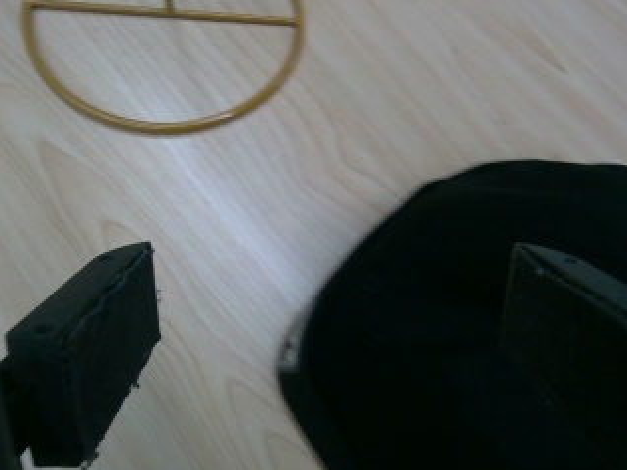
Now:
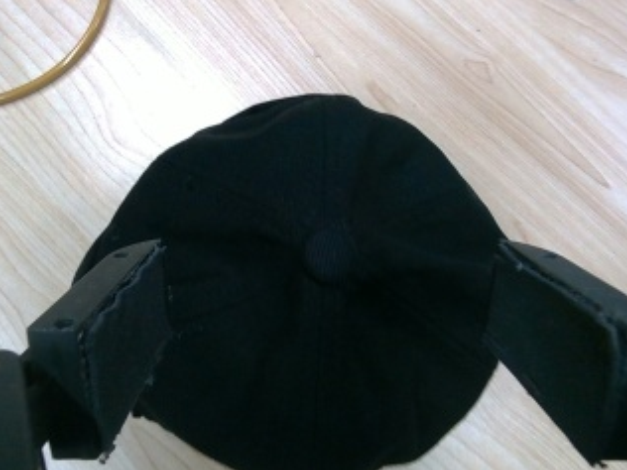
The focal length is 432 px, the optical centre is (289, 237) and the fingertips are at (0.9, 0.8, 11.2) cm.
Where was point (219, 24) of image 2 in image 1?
[408, 81]
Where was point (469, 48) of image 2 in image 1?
out of view
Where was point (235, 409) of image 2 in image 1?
out of view
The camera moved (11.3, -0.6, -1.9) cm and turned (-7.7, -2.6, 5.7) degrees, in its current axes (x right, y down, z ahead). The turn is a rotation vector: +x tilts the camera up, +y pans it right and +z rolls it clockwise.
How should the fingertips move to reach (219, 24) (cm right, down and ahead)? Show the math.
Match in image 1: (408, 81)
Lens distortion: small
With the camera's turn undone = (408, 81) rotated by (7.7, 2.6, -5.7) degrees = (417, -4)
Parallax in x = 417 − 219 = 198 px
Pixels from centre = 417 − 289 = 128 px
Depth = (focal length × move right − pixels from centre × move ahead) / parallax = (432 × 11.3 − 128 × (-1.9)) / 198 = (4881.6 − (-243.2)) / 198 = 5124.8 / 198 = 25.9 cm
Right of the camera = (x − centre x) × depth / focal length = (219 − 289) × 25.9 / 432 = -4.2 cm
Down from the camera = (y − centre y) × depth / focal length = (24 − 237) × 25.9 / 432 = -12.8 cm
From the fingertips = (right, down, depth) − fingertips = (-4.2, -12.8, 25.9) − (0.9, 0.8, 11.2) = (-5.1, -13.6, 14.7) cm
Between the fingers? no
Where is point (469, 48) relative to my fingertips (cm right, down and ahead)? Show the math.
Match in image 1: out of view, so can't triangulate
Estimated depth ≈ 26.4 cm
Right of the camera = (x − centre x) × depth / focal length = (469 − 289) × 26.4 / 432 = 11.0 cm
Down from the camera = (y − centre y) × depth / focal length = (48 − 237) × 26.4 / 432 = -11.5 cm
From the fingertips = (right, down, depth) − fingertips = (11.0, -11.5, 26.4) − (0.9, 0.8, 11.2) = (10.1, -12.3, 15.2) cm
Between the fingers? no
